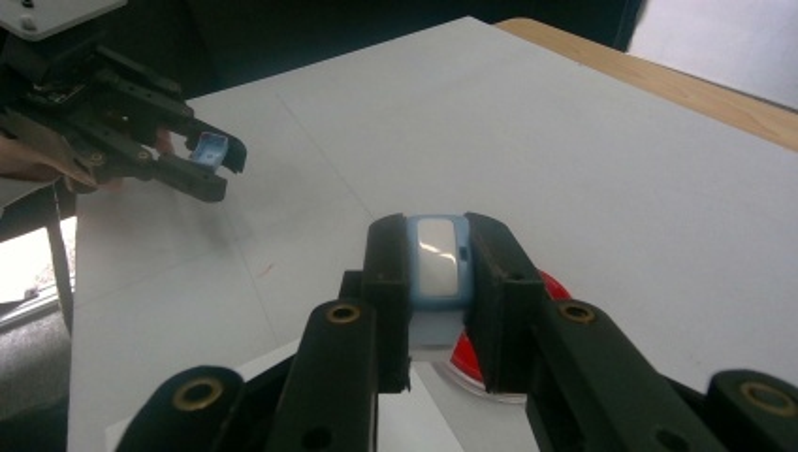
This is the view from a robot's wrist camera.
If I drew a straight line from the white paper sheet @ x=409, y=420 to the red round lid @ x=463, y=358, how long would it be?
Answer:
3.9 cm
